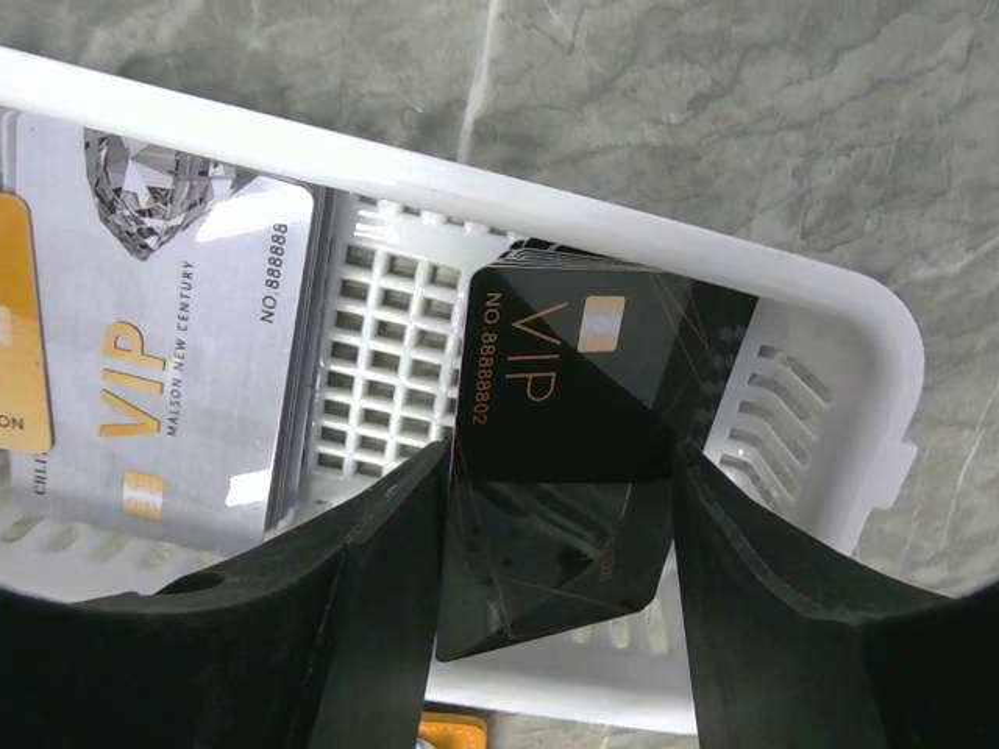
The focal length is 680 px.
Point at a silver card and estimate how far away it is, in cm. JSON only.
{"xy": [172, 233], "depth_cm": 12.9}
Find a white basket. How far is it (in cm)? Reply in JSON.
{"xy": [806, 440], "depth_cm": 15.0}
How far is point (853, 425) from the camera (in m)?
0.13
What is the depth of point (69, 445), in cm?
14.3
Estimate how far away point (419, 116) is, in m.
0.14
